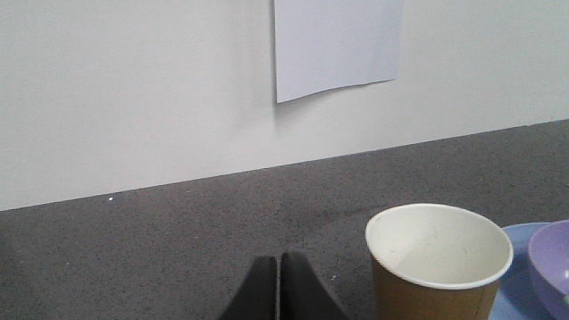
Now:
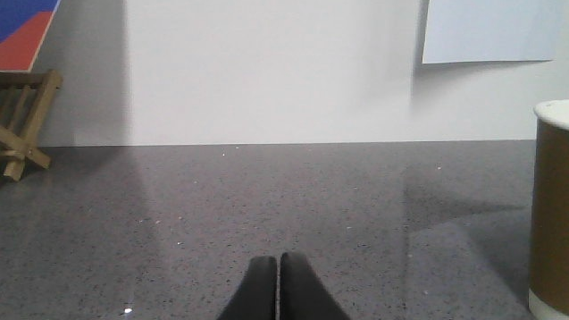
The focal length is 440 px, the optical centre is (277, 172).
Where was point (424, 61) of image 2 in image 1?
[278, 100]
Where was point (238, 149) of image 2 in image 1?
[111, 205]
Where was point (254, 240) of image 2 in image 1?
out of view
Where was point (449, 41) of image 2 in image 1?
[302, 77]
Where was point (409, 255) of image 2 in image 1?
out of view
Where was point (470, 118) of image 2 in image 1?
[331, 137]
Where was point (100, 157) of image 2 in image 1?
out of view
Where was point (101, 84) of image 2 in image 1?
out of view
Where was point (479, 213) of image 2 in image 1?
[339, 262]
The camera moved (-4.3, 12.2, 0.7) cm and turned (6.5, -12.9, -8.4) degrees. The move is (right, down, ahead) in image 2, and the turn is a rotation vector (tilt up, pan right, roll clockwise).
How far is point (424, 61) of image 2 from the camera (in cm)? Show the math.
Match in image 1: (278, 100)
Lens distortion: small
Without the rotation = (278, 100) rotated by (-6.5, 12.9, 8.4) degrees = (385, 158)
Disparity in y = 158 - 61 = 97 px
Pixels from centre = 158 - 172 = -14 px
Depth = (focal length * move down - pixels from centre * move ahead) / disparity = (440 * 12.2 - (-14) * 0.7) / 97 = (5368 - (-9.8)) / 97 = 5377.8 / 97 = 55.4 cm
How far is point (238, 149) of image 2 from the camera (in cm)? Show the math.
Match in image 1: (111, 205)
Lens distortion: small
Without the rotation = (111, 205) rotated by (-6.5, 12.9, 8.4) degrees = (209, 236)
Disparity in y = 236 - 149 = 87 px
Pixels from centre = 236 - 172 = 64 px
Depth = (focal length * move down - pixels from centre * move ahead) / disparity = (440 * 12.2 - 64 * 0.7) / 87 = (5368 - 44.8) / 87 = 5323.2 / 87 = 61.2 cm
